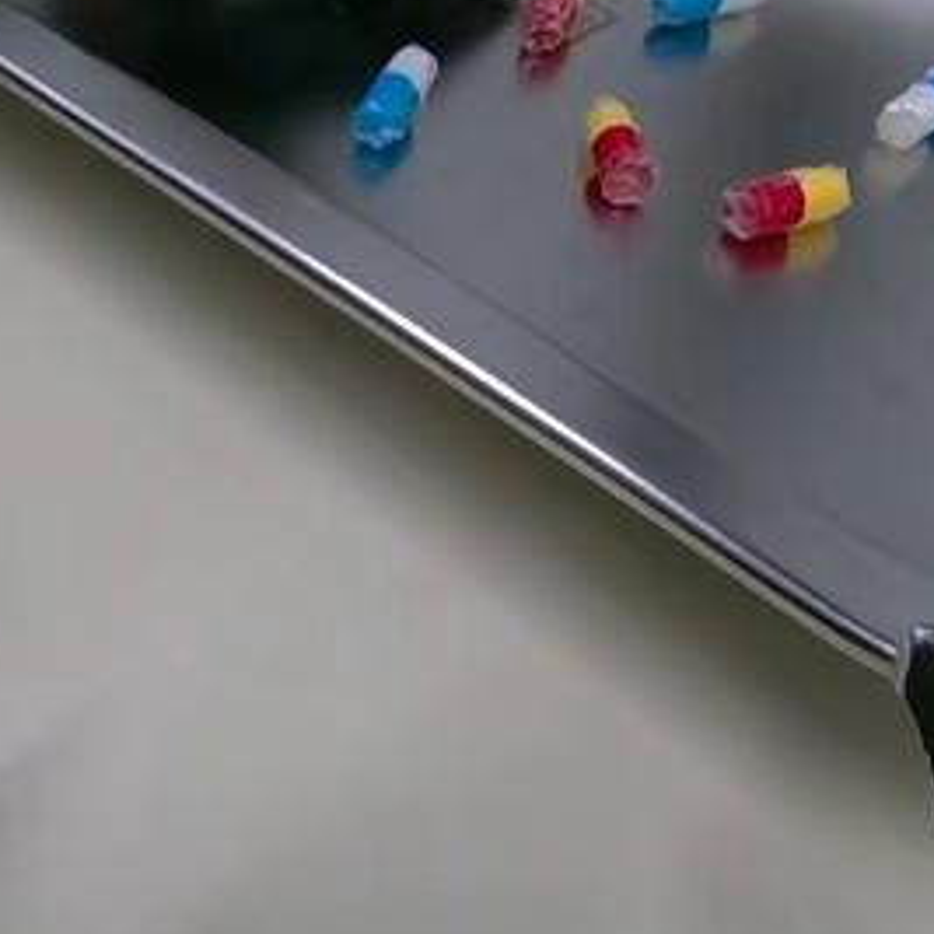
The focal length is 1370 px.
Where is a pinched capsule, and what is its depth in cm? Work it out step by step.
Pixel: (792, 201)
Edges: (721, 218), (847, 187)
Apparent span = √((847 − 721)² + (218 − 187)²) = 130 px
True span ≈ 1.9 cm
Depth = focal length × true span ÷ apparent span = 1370 × 1.9 ÷ 130 = 20.0 cm
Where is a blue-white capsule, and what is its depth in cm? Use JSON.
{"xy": [386, 113], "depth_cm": 20.5}
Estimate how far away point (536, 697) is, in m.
0.15
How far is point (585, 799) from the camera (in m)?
0.14
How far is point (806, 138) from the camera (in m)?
0.22
